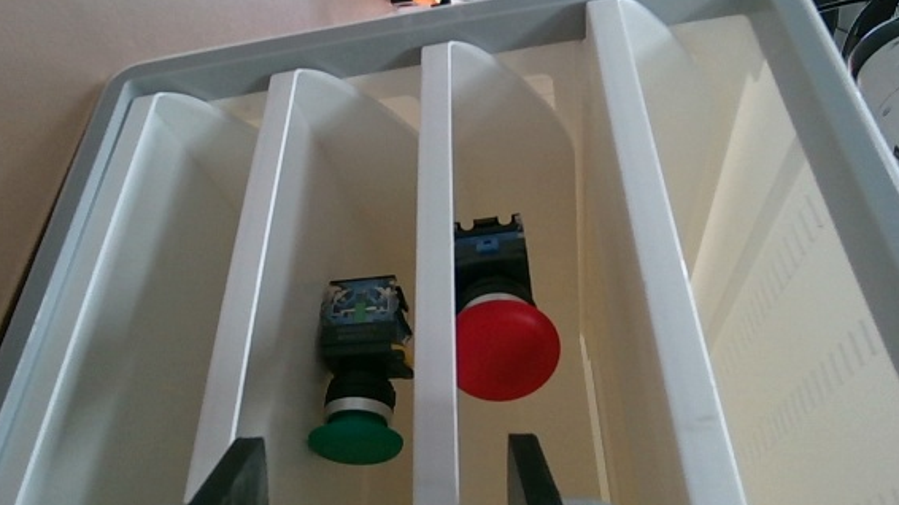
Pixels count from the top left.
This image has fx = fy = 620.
What's the straight-line gap from fingertip to the drawer @ column 804, row 162? Use centimetres. Number only. -> 17.2
Fingertips to the red-capped button @ column 504, row 327, what's the distance? Use centimetres. Number only. -> 5.4
